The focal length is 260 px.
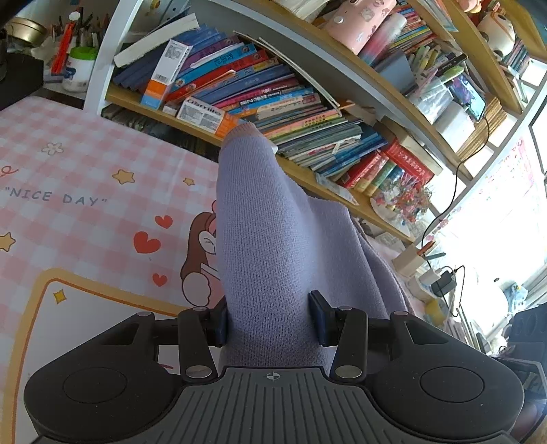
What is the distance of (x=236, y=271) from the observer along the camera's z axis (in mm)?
117

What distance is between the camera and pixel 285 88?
18.27 inches

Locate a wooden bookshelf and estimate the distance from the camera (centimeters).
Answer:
[305,177], 56.7 centimeters

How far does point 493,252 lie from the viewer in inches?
51.72

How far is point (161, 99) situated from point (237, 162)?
0.392 m

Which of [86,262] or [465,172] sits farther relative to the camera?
[465,172]

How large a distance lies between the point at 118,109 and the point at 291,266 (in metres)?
0.561

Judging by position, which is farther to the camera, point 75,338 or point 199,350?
point 75,338

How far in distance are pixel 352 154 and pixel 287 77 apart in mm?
254

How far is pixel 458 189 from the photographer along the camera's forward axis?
61.8 centimetres

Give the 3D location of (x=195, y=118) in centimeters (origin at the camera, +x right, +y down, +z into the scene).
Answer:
(-15.4, -22.8, 44.2)

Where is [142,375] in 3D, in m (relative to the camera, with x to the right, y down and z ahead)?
(-0.035, 0.037, 0.054)

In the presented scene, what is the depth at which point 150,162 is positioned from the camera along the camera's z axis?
366 millimetres

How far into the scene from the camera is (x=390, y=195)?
624mm

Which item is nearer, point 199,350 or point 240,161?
point 199,350

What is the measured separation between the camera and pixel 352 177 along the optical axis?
630 millimetres

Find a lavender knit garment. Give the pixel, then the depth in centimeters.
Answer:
(270, 246), 12.2 centimeters

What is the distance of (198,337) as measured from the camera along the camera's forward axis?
0.251 ft

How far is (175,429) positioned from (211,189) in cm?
39.6

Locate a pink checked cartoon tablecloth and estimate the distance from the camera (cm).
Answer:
(79, 212), 23.2 cm
